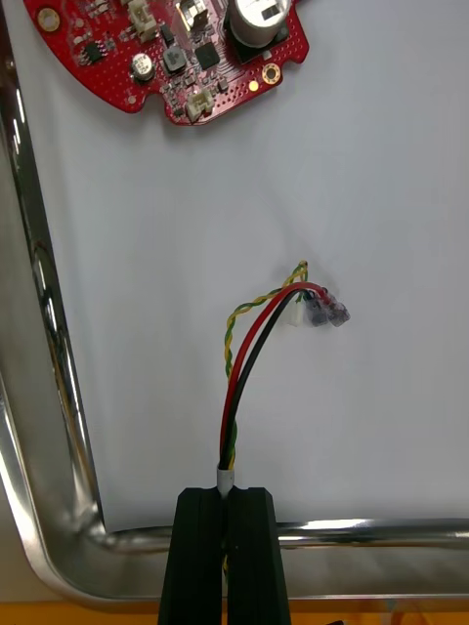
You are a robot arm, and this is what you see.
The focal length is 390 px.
How far back from the lens is the spot at pixel [35, 141]?
Answer: 5.5 inches
Any idea how far the spot at pixel [57, 350] is from the spot at pixel [261, 165]?
Answer: 4.4 inches
Tell me the distance from the viewpoint to the spot at pixel [305, 313].
Answer: 6.2 inches
